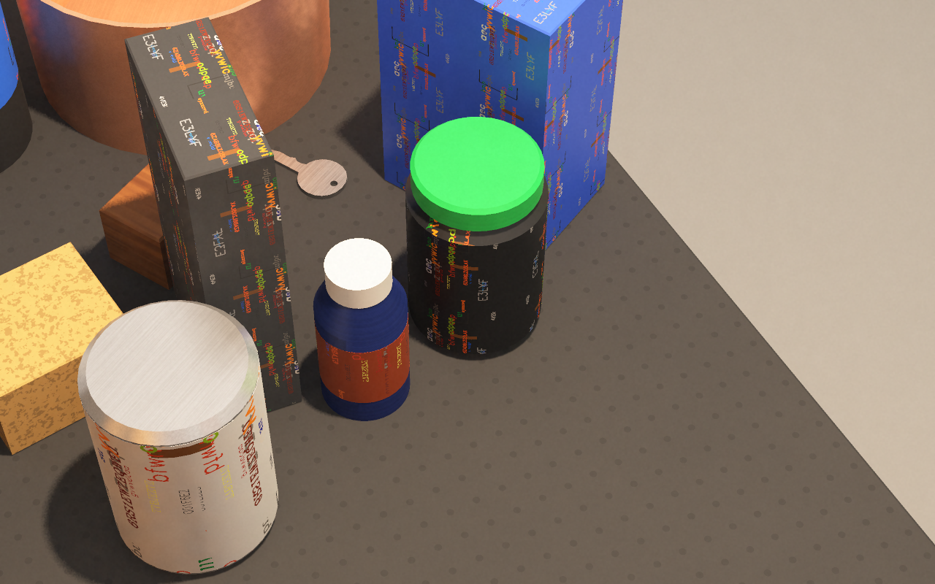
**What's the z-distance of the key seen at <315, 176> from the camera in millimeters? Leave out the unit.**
917

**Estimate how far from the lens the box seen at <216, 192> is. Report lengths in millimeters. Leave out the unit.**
698

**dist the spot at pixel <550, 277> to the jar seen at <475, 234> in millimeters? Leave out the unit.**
111

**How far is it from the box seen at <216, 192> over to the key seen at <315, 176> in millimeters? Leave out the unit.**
221

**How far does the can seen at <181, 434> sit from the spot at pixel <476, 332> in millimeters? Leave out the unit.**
187

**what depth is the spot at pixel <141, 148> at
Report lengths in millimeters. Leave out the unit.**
926

